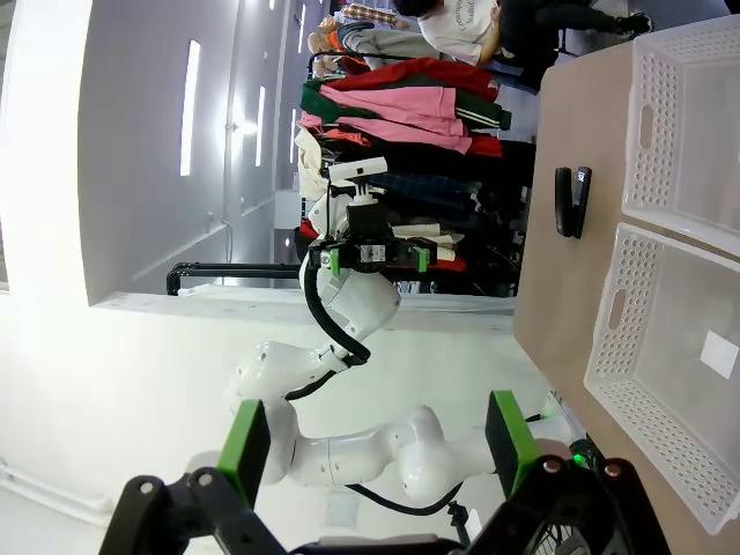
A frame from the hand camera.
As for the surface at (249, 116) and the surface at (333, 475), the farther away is the surface at (249, 116).
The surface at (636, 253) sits 42.9 centimeters from the camera.
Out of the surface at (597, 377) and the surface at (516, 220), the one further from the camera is the surface at (516, 220).
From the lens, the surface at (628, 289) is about 44.2 centimeters away.
